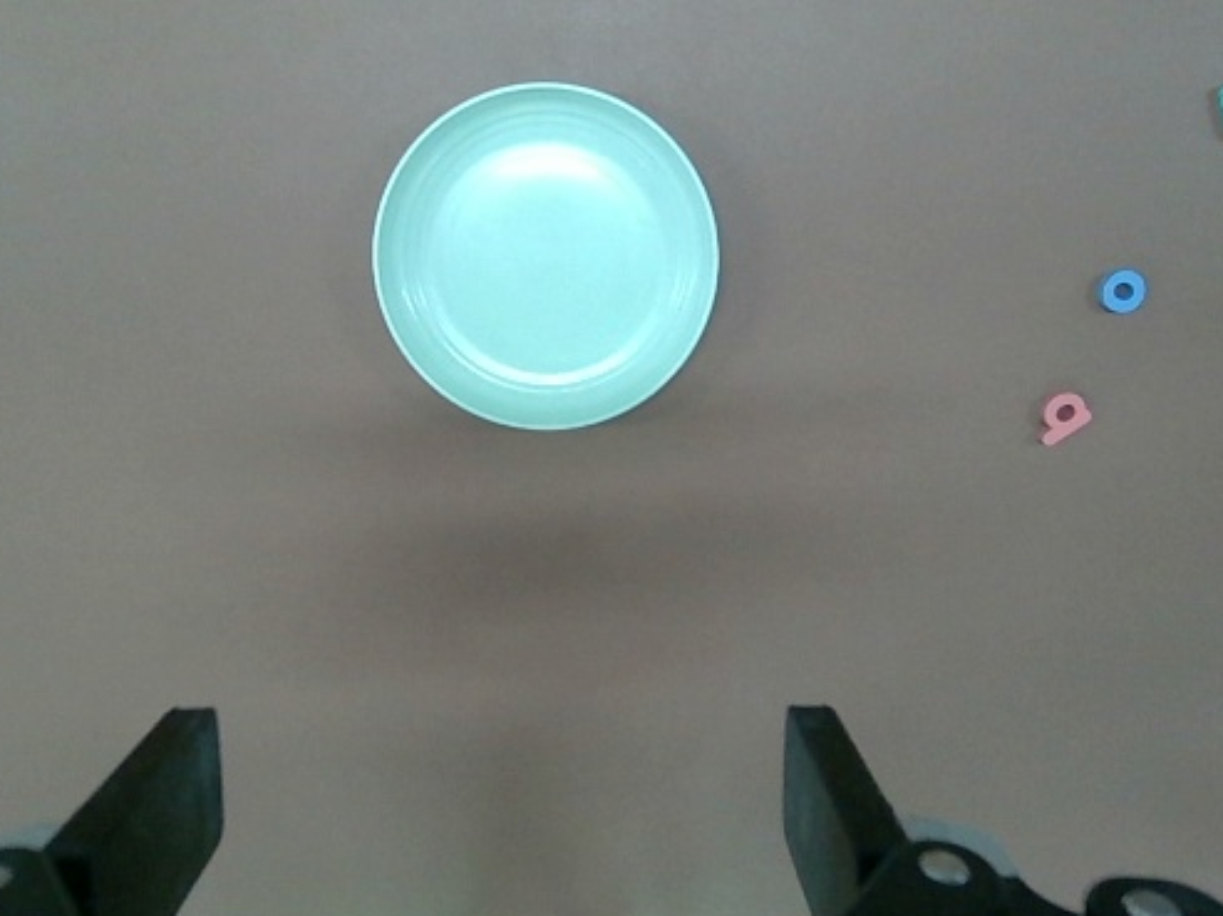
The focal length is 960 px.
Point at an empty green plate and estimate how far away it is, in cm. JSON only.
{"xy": [547, 259], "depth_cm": 56.6}
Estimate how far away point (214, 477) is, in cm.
60.0
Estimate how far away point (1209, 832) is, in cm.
62.7
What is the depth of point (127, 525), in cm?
60.8
